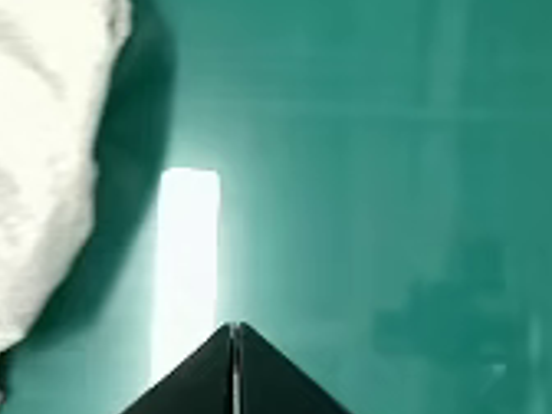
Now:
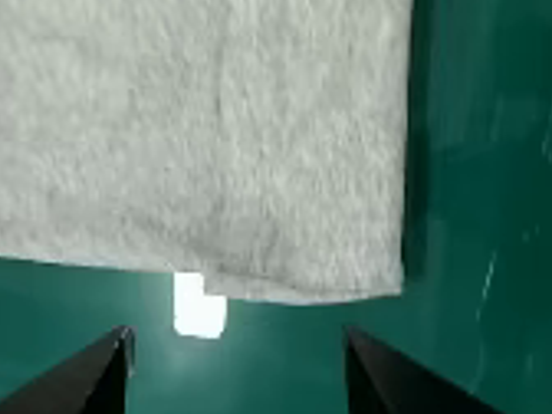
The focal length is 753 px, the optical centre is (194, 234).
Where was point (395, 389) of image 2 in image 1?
on the gripper
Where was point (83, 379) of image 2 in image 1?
on the gripper
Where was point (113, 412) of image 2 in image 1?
on the gripper
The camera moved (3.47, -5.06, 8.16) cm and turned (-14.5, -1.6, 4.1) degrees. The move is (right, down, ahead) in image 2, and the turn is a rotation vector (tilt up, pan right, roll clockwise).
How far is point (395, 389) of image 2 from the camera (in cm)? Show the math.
In image 1: it moves with the camera, so can't triangulate
Estimated depth ≈ 13.9 cm
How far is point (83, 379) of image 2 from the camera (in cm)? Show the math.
In image 1: it moves with the camera, so can't triangulate
Estimated depth ≈ 13.6 cm
